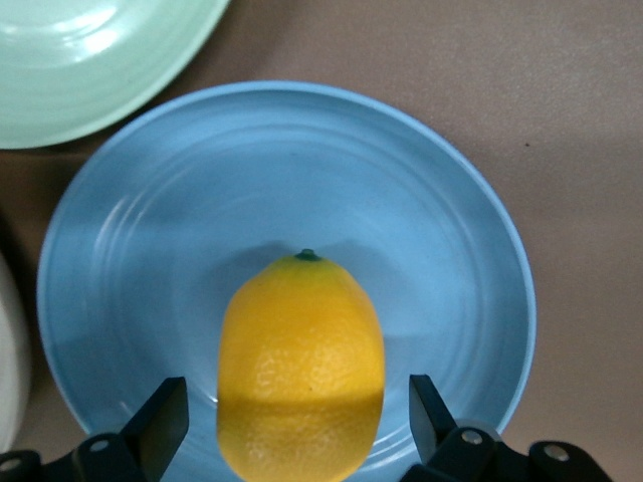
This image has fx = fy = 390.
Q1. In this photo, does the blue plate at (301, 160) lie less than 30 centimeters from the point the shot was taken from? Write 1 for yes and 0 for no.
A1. 1

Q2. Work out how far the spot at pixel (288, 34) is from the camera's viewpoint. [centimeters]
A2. Roughly 14.5 centimeters.

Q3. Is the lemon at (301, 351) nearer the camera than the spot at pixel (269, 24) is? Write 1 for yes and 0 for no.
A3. 1

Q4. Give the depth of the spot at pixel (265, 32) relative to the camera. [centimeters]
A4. Roughly 14.5 centimeters.

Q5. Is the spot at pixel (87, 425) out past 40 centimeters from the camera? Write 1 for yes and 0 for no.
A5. 0

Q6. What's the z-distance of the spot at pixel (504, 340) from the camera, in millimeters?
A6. Roughly 153 millimeters.

